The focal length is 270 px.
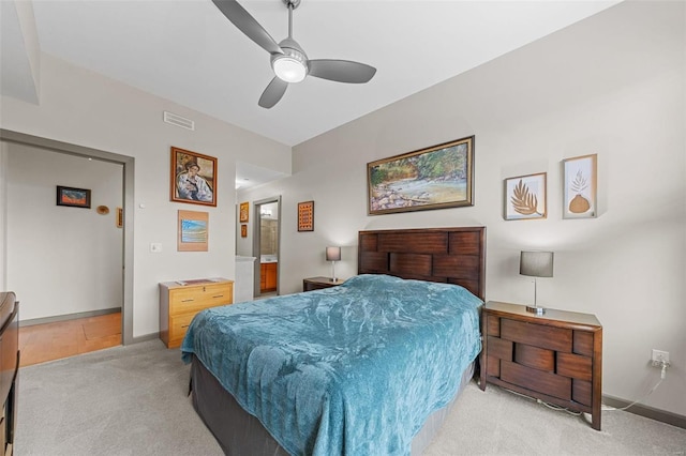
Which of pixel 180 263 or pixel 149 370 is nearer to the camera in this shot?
pixel 149 370

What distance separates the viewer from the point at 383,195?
3.74 m

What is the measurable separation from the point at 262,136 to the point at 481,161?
3655 mm

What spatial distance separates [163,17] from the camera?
2311 millimetres

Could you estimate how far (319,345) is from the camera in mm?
1476

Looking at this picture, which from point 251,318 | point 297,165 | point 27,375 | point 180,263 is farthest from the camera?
point 297,165

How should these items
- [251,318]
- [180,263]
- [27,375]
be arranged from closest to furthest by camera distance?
[251,318] < [27,375] < [180,263]

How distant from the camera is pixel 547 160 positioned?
248 cm

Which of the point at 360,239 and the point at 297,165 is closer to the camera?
the point at 360,239

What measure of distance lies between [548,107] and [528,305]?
1866 mm

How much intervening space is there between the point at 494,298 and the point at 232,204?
153 inches

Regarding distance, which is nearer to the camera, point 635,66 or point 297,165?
point 635,66

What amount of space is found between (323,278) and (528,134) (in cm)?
325

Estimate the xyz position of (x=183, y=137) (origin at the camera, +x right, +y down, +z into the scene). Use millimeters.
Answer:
(-2279, -1297, 3812)

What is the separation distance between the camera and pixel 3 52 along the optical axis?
6.83ft

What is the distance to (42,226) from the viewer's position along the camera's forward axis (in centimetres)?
402

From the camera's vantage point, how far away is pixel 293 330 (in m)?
1.72

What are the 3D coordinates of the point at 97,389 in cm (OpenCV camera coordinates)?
(-211, 138, 229)

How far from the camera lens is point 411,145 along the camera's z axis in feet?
11.5

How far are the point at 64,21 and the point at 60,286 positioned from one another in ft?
12.4

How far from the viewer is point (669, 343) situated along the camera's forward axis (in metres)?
1.95

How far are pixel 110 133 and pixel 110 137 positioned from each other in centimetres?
5

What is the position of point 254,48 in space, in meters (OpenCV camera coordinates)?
(-0.89, -1.80, 2.67)
